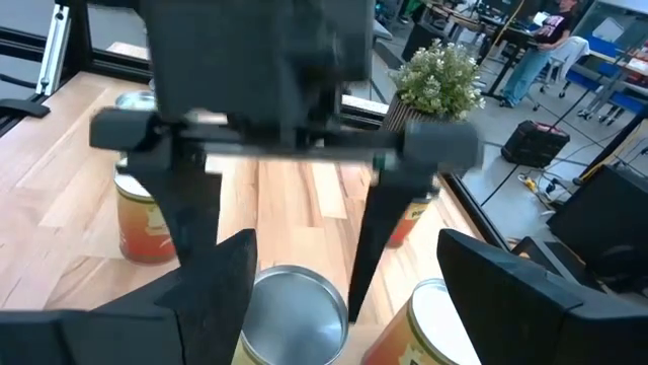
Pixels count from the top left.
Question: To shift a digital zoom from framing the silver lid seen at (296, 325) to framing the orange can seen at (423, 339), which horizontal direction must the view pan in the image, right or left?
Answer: Right

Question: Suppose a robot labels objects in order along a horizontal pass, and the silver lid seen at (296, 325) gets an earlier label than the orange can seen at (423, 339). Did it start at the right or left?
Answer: Left

